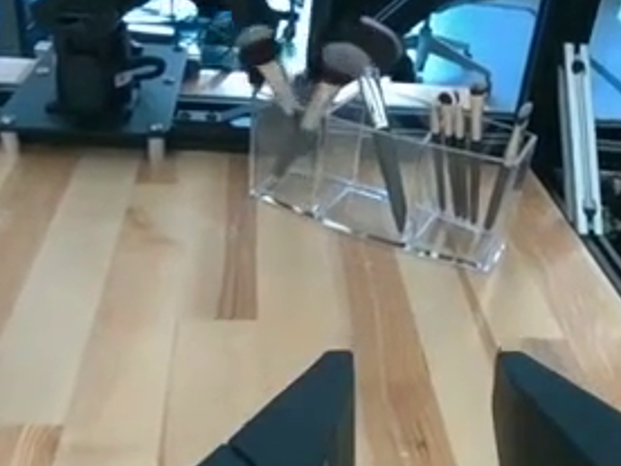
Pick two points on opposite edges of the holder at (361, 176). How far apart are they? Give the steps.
True span ≈ 18.7 cm
Opposite edges: (252, 138), (516, 202)
Span in the image = √((516 − 252)² + (202 − 138)²) = 272 px
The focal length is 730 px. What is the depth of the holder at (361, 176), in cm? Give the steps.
Depth = focal length × true span ÷ span in the image = 730 × 18.7 ÷ 272 = 50.2 cm
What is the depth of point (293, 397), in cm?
8.8
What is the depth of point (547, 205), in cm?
57.2
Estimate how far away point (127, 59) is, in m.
0.571
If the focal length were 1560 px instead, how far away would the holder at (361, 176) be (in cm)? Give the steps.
Depth = focal length × true span ÷ span in the image = 1560 × 18.7 ÷ 272 = 107.2 cm
